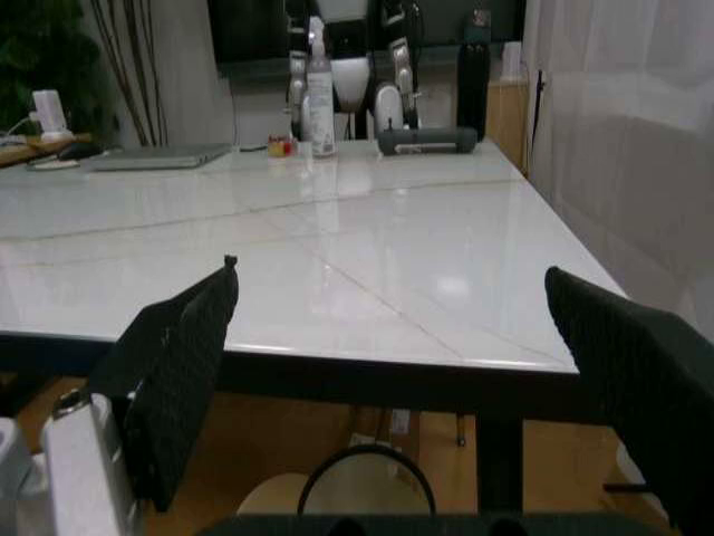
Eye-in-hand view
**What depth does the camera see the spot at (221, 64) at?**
approx. 2.453 m

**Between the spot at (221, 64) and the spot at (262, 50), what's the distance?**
approx. 0.307 m

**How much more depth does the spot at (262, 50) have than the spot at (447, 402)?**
approx. 2.113 m

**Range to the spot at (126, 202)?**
approx. 0.640 m

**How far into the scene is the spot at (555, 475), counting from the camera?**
approx. 1.144 m

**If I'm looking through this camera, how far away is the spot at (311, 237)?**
approx. 0.461 m

